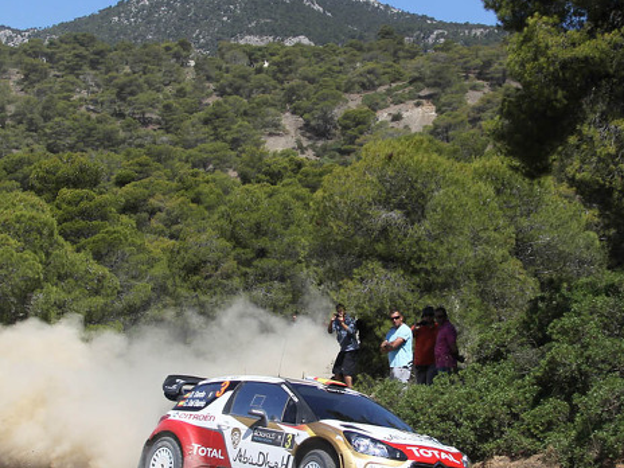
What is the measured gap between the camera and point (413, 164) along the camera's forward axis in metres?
29.3

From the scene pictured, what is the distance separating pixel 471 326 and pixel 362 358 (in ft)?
14.7

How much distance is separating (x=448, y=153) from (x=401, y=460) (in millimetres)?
38175

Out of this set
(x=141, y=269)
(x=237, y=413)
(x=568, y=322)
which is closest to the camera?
(x=237, y=413)

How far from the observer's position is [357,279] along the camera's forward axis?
2844cm

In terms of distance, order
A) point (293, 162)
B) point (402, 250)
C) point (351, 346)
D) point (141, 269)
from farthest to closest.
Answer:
point (293, 162)
point (141, 269)
point (402, 250)
point (351, 346)

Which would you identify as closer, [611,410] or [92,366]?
[611,410]

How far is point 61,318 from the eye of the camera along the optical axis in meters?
30.8

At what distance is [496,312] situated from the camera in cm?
2625

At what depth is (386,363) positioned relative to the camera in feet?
85.3

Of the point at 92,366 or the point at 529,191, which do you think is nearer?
the point at 92,366

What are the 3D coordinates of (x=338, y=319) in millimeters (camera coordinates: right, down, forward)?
(484, 1573, 16680)

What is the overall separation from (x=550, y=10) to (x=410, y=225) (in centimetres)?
1344

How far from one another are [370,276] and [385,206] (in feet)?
8.76

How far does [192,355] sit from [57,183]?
2317cm

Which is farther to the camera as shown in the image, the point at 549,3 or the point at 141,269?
the point at 141,269

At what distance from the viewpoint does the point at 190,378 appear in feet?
41.8

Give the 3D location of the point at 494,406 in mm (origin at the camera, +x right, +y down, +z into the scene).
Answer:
(2592, 2458, 12846)

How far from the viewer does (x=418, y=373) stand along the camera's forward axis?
15676 millimetres

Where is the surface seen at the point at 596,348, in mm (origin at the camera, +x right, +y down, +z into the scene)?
(3970, 1605, 12598)

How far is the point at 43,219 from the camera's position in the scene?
35.4m

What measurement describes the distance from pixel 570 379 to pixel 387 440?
4.46 meters

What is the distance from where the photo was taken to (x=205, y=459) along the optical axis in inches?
420
